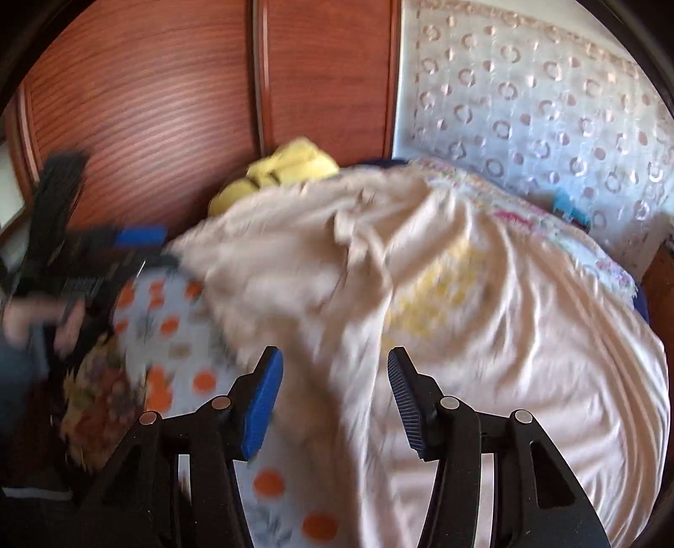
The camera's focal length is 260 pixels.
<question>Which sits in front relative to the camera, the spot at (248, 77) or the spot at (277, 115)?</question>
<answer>the spot at (248, 77)</answer>
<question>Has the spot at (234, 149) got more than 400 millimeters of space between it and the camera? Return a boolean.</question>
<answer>true</answer>
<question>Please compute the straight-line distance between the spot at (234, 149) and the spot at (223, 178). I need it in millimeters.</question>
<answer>84 millimeters</answer>
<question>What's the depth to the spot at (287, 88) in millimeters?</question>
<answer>600 millimeters</answer>
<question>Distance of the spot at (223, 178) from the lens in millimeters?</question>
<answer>620 millimeters</answer>
